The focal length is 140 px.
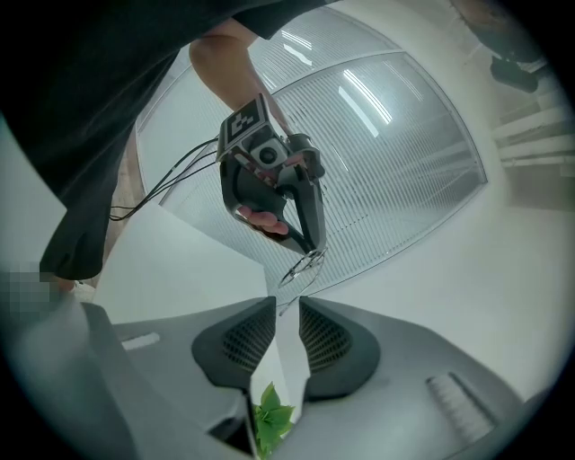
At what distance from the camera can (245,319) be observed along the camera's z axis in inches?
2.52

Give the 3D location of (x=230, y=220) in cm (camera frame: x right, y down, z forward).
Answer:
(-32.8, -4.4, 73.6)

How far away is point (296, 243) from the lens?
158mm

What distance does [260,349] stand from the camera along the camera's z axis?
76mm

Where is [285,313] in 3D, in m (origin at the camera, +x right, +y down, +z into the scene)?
(-0.017, 0.495, 0.718)

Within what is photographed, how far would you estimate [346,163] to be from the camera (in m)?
0.576

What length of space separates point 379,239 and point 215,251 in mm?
780

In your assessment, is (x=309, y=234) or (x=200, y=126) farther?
(x=200, y=126)

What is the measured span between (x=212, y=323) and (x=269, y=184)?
149 mm

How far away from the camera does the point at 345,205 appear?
0.618 metres

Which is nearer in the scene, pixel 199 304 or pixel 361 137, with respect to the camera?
pixel 199 304

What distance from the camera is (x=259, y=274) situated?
0.698 m

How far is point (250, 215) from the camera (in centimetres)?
14.2

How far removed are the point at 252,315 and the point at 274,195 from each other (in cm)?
13.5

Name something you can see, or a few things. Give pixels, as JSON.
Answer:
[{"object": "glasses", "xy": [303, 267]}]

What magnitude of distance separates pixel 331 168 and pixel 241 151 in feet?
1.876

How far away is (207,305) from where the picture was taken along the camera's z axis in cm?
37.5

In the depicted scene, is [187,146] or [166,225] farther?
[187,146]
